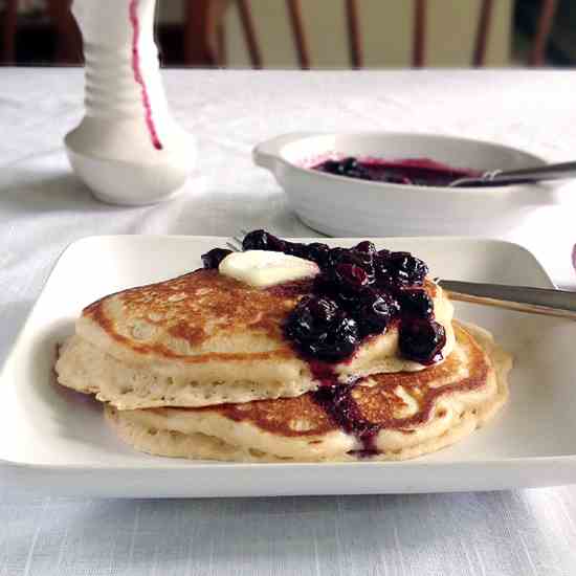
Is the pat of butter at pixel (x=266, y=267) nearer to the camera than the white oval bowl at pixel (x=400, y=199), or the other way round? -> the pat of butter
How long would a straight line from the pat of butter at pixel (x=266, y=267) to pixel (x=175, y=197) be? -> 22 centimetres
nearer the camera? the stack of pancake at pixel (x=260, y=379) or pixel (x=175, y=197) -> the stack of pancake at pixel (x=260, y=379)
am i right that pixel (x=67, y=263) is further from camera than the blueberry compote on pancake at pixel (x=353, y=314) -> yes
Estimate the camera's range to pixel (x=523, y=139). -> 77 centimetres
